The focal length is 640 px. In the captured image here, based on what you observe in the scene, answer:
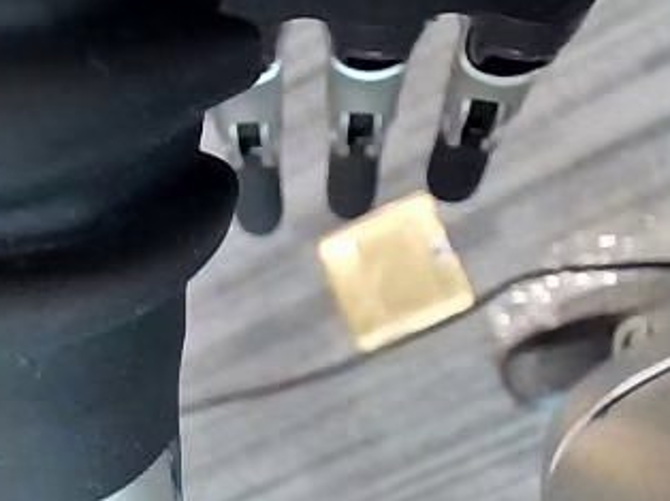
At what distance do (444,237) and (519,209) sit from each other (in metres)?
0.077

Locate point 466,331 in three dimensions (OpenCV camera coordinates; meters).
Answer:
(0.107, 0.068, 0.525)

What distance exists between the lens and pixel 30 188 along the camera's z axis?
0.043 m

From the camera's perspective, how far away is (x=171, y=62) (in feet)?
0.148

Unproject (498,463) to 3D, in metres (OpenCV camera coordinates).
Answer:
(0.129, 0.171, 0.505)

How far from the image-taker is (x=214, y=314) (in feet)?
1.906

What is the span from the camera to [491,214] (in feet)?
1.883

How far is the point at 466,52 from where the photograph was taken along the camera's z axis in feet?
0.390

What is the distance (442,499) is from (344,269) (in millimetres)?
206

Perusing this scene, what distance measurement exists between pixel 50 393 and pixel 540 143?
0.569m

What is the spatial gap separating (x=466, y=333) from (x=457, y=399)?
0.054 meters

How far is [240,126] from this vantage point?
0.464 feet

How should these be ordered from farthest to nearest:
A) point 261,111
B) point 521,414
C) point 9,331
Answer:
point 521,414 > point 261,111 > point 9,331

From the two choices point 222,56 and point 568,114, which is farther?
point 568,114

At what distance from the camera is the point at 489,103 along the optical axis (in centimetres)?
13.8

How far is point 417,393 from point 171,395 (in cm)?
48.5

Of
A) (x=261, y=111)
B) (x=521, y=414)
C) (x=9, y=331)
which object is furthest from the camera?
(x=521, y=414)

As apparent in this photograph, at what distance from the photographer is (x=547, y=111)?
1.887ft

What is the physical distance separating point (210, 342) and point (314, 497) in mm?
164

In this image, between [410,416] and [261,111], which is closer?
[261,111]

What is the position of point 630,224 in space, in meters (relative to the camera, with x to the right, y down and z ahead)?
(0.248, -0.020, 0.548)

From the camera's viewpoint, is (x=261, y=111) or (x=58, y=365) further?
(x=261, y=111)

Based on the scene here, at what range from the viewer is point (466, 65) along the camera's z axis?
124 mm
